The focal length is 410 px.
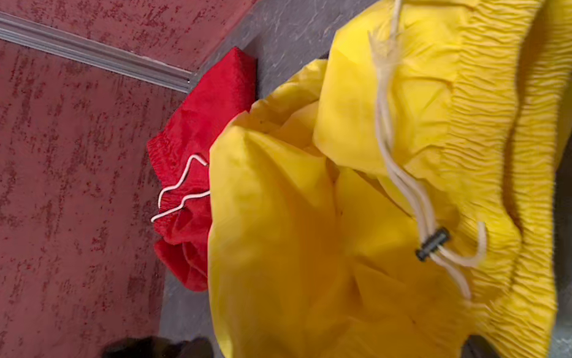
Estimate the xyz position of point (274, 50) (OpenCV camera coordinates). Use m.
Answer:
(-0.015, -0.176, 0.587)

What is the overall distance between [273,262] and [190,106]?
46.0 cm

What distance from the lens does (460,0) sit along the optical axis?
0.786 ft

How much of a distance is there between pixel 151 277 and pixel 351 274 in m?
0.64

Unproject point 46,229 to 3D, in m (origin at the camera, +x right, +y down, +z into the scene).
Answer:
(-0.413, 0.076, 0.790)

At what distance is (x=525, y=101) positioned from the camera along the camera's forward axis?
0.20 metres

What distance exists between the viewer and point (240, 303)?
0.28 meters

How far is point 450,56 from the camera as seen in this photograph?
24.6 centimetres

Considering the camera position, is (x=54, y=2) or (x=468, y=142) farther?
(x=54, y=2)

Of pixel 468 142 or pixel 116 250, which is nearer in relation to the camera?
pixel 468 142

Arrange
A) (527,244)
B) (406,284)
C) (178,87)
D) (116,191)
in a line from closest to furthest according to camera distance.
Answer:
(527,244), (406,284), (116,191), (178,87)

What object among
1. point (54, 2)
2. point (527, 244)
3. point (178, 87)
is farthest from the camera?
point (178, 87)

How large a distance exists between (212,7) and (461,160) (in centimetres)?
63.5

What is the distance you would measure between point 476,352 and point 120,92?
93.1 centimetres

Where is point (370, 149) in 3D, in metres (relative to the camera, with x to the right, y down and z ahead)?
(0.063, -0.021, 0.298)

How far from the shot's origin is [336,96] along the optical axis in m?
0.33

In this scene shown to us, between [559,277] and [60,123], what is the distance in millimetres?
854

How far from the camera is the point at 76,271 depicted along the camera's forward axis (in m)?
0.80

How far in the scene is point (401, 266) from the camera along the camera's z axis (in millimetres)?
279

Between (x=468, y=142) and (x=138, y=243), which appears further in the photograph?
(x=138, y=243)

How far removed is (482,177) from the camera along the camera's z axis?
219 millimetres

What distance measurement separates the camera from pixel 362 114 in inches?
12.21

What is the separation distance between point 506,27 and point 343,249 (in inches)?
7.21
